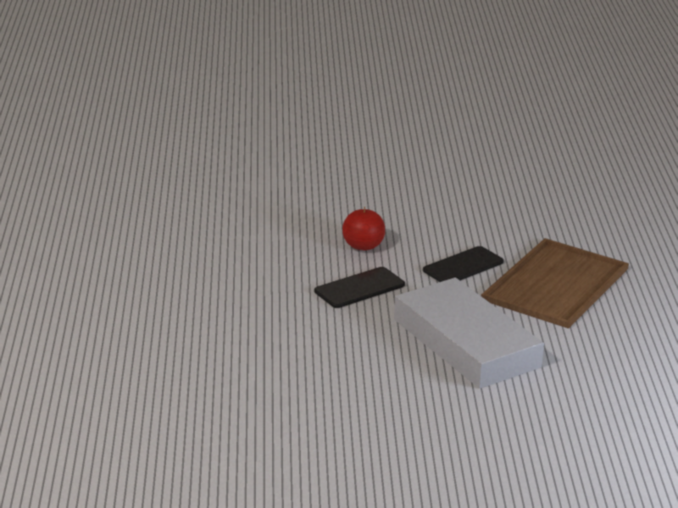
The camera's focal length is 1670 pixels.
The image puts the tray near (x=555, y=283) at a depth of 9.5 ft.
The 3D distance between the spot at pixel (x=452, y=311) and the box near (x=469, y=332) comes to 0.2 ft.
Looking through the camera, the box near (x=469, y=332) is about 8.7 ft away.
Of the phone near (x=359, y=287) and the spot at pixel (x=641, y=74), the lower depth value goes to the phone near (x=359, y=287).
